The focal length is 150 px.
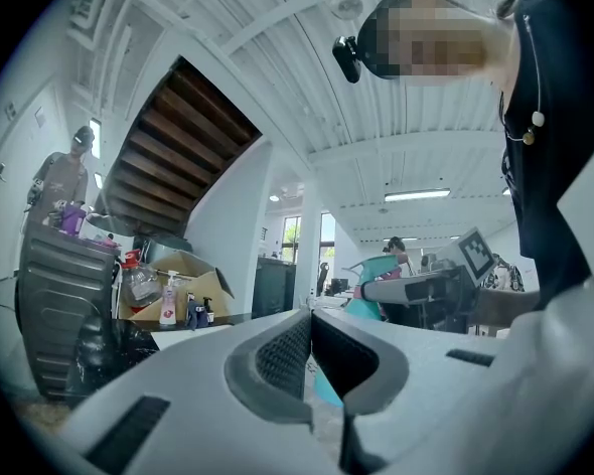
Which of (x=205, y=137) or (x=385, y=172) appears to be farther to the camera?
(x=385, y=172)

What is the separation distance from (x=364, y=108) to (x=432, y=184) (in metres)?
2.019

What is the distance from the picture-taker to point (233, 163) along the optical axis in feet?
5.798

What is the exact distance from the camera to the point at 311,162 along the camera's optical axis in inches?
79.50

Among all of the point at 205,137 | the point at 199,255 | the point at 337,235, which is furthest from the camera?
the point at 337,235

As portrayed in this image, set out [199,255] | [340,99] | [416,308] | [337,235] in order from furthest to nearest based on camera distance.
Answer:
[337,235], [199,255], [340,99], [416,308]

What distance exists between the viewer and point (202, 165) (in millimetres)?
1683

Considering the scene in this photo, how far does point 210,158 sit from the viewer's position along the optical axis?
1616 millimetres

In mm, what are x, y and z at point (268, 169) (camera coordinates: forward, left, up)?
(1591, 322, 751)

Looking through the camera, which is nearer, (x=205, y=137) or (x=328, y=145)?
(x=205, y=137)

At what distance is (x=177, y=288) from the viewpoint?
25.42 inches

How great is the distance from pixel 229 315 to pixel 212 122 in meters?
1.915

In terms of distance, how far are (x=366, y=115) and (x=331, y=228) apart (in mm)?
3148

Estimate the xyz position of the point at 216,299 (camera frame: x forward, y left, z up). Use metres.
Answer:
(0.813, 0.475, -0.364)

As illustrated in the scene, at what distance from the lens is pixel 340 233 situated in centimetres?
443.4

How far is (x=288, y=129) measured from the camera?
4.983ft

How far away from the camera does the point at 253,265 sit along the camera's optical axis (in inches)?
53.88

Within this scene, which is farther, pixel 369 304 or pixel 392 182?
pixel 392 182

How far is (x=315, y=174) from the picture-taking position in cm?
221.4

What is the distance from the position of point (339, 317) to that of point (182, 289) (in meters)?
0.864

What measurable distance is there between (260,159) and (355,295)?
1.901 metres

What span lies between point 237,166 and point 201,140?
1.918ft

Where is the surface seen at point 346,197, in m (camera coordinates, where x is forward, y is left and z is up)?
(3.109, -1.067, 0.862)
